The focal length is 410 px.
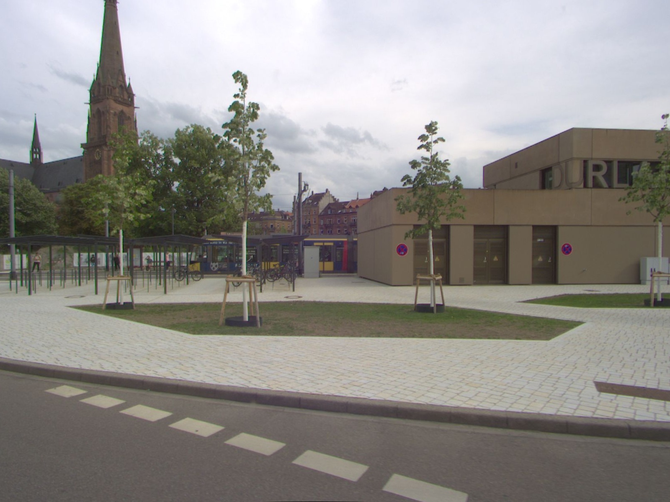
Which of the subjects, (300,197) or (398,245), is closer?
(398,245)

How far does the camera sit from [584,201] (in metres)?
21.1

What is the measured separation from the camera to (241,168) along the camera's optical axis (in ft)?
31.0

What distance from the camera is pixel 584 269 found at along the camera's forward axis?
2105cm

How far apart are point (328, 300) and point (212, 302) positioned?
4466 millimetres

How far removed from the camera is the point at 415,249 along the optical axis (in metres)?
20.3

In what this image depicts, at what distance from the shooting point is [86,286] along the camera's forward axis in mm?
20999

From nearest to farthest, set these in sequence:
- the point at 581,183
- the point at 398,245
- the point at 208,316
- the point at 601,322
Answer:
the point at 601,322, the point at 208,316, the point at 398,245, the point at 581,183

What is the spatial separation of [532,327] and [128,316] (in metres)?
10.4

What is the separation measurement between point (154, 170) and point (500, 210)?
61.3 metres

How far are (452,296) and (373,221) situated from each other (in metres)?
8.45

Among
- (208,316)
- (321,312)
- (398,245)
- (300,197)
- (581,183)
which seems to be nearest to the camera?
(208,316)

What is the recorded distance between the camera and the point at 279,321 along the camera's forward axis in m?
11.1

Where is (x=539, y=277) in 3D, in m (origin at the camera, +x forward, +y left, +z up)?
(21.15, -10.20, -1.30)

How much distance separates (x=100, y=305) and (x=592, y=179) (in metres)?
22.9

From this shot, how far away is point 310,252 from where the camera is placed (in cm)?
2780

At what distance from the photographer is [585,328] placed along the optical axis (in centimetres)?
958

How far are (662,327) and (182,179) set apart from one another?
58.8 metres

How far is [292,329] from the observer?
9.12 m

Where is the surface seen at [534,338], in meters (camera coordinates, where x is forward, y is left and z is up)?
(8.37, -3.94, -1.68)

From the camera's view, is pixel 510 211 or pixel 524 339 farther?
pixel 510 211

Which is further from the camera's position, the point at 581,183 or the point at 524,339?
the point at 581,183

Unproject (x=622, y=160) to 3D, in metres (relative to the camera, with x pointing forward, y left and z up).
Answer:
(21.42, -14.33, 4.35)
